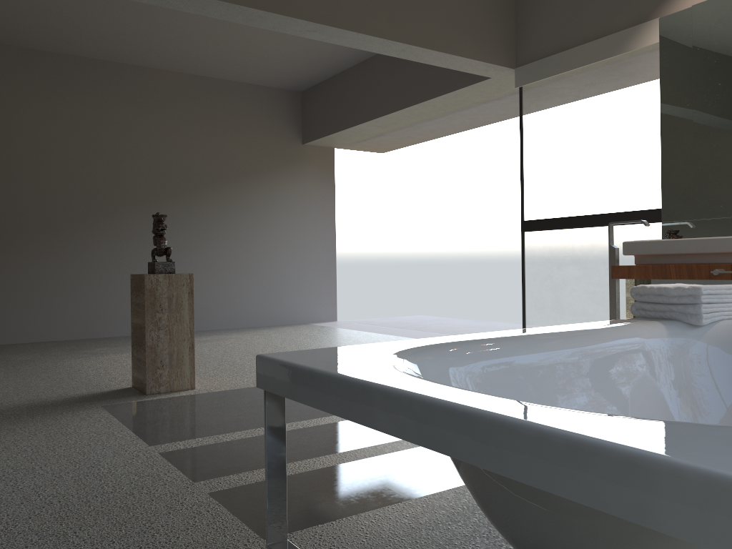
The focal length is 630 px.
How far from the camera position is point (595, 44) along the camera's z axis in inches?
179

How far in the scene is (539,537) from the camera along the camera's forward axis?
1.18m

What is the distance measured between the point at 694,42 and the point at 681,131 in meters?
0.54

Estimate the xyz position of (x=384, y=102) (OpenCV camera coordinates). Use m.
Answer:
(0.19, -1.75, 6.69)

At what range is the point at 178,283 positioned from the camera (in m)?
3.76

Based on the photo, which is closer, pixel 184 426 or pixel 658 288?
pixel 658 288

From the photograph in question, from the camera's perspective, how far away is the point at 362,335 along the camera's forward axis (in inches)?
262

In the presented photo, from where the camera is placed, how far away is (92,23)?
5.83 metres

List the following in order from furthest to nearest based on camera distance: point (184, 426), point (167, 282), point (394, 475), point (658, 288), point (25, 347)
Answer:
point (25, 347) > point (167, 282) > point (184, 426) > point (658, 288) > point (394, 475)

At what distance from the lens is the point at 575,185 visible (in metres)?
7.38

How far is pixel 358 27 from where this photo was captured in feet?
14.1

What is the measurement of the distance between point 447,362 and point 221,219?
6258 millimetres

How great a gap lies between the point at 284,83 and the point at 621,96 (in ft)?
13.0

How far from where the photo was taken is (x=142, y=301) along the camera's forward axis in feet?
12.1

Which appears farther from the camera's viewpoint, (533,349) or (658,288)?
(658,288)

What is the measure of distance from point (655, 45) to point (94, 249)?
8.17 m

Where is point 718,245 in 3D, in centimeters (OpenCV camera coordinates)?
(191, -12, 344)

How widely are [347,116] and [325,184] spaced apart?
1306 mm

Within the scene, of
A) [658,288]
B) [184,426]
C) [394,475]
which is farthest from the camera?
[184,426]

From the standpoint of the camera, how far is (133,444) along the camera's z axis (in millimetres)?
2616

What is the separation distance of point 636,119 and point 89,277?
6112 mm

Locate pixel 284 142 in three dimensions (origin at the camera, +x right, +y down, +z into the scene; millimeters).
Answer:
(-1033, -1598, 8068)
